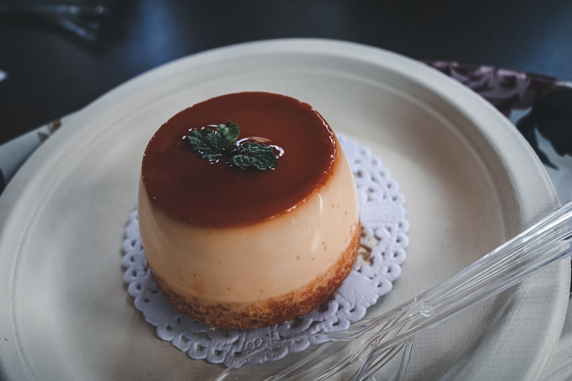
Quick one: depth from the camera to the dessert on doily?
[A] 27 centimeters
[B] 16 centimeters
A
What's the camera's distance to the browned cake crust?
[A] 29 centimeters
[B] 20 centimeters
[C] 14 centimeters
A
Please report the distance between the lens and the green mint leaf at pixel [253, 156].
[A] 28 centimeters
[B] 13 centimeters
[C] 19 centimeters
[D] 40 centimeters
A
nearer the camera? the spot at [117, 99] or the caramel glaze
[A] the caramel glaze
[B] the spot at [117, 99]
A
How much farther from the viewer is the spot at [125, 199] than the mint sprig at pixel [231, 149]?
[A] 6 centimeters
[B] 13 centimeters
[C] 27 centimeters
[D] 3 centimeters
A
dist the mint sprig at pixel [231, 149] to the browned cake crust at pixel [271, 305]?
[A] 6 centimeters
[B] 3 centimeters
A
